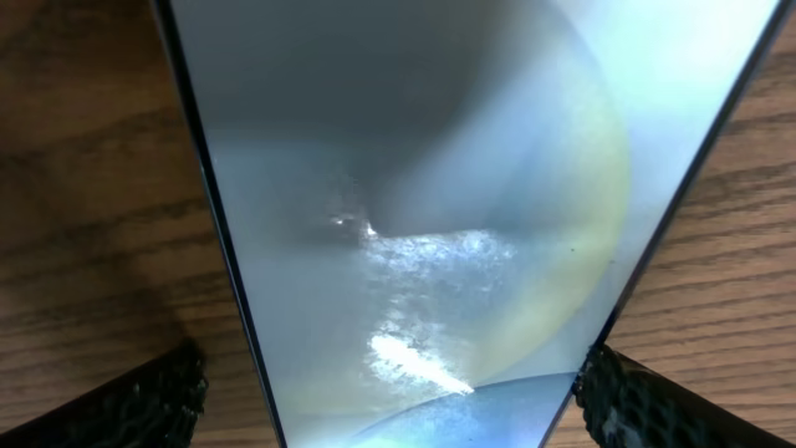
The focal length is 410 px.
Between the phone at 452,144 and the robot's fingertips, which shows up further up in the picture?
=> the phone at 452,144
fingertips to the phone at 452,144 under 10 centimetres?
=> yes
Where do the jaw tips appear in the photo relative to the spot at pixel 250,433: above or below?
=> above
